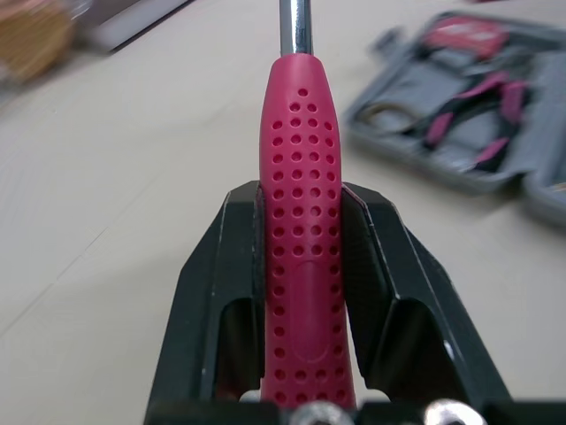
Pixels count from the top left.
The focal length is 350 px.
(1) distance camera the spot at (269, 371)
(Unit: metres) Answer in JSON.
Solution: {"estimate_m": 0.079}
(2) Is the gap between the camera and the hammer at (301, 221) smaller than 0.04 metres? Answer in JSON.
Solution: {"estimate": false}
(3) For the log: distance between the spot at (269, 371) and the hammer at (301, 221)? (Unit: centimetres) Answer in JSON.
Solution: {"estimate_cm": 3.5}
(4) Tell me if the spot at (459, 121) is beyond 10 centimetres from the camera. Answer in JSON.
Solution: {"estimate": true}
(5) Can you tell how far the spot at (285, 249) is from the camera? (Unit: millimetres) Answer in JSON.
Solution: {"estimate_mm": 81}
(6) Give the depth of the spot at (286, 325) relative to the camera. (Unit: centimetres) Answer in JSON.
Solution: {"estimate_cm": 8.0}
